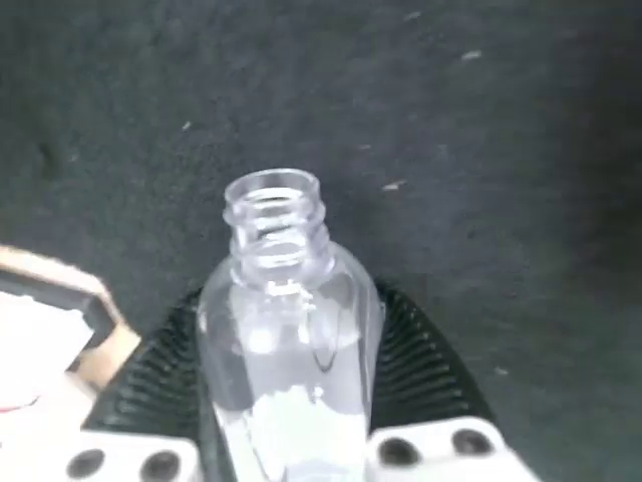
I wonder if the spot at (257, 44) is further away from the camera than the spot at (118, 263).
nope
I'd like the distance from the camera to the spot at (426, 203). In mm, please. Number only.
115
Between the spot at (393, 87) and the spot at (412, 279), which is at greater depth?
spot at (412, 279)
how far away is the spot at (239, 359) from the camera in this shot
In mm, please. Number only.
109
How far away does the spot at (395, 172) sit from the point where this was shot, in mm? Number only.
112
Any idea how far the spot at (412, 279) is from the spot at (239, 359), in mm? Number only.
51
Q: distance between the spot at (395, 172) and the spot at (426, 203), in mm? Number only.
12
